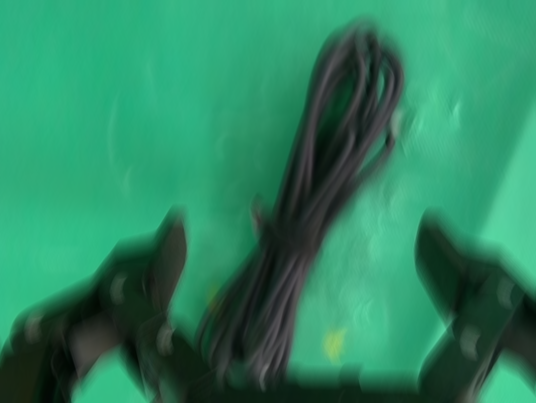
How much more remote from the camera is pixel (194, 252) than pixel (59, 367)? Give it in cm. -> Just about 8.9cm.
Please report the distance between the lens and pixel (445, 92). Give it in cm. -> The camera is 15.8cm from pixel (445, 92).
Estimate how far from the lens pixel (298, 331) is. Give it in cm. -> It's about 18.6cm away.
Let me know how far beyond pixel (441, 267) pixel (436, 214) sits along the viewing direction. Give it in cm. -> 3.8cm.
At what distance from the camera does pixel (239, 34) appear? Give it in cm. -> It's 15.8cm away.
